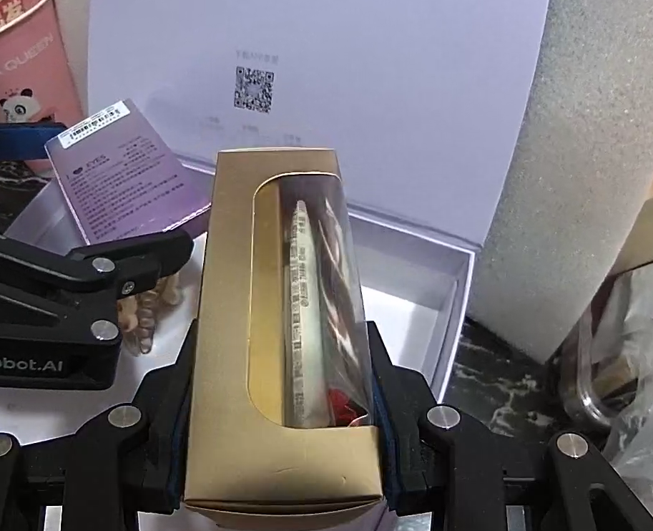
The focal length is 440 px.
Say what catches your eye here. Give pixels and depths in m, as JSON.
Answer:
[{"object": "gold carton", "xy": [221, 300], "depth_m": 0.098}]

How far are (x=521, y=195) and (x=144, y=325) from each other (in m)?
0.19

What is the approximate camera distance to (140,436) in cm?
7.5

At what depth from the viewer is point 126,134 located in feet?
0.59

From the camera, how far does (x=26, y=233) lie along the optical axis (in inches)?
7.94

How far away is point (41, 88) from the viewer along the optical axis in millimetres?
229

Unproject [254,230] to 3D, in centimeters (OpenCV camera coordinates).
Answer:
(-1.8, -0.9, 10.9)

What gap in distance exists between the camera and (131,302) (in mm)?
198

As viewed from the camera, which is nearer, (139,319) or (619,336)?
(619,336)

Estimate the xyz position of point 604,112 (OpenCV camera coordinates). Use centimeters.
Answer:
(9.8, -4.9, 12.4)

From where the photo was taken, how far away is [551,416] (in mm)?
198

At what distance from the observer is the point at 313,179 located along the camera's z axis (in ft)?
0.39

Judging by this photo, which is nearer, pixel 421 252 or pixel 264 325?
pixel 264 325

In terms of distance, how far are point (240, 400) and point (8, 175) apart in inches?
13.51

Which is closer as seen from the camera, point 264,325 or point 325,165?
point 264,325

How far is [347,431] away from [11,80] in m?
0.28

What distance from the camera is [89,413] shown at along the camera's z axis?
0.20 metres

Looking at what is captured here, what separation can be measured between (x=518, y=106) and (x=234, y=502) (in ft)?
0.51
